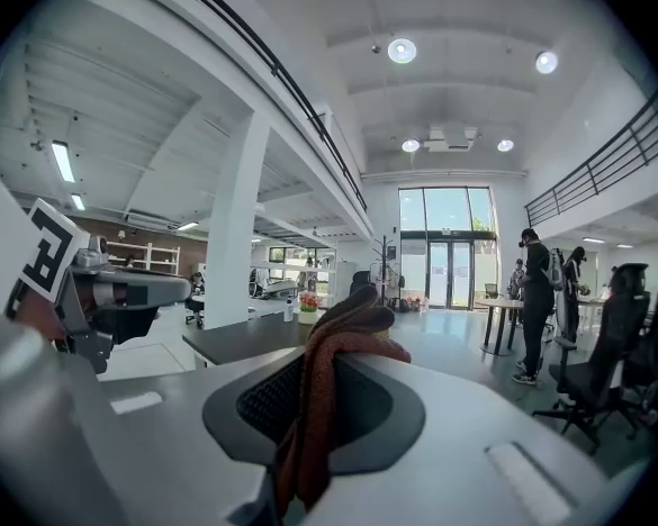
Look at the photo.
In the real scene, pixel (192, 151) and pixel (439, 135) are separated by 5.99 meters, point to point.
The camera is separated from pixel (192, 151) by 1.77 meters.
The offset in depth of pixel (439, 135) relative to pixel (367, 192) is -2.18 meters.
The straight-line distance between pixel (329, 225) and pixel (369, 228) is 1.49 meters.
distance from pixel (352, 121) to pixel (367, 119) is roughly 0.42 meters
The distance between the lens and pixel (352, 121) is 4.07 meters.
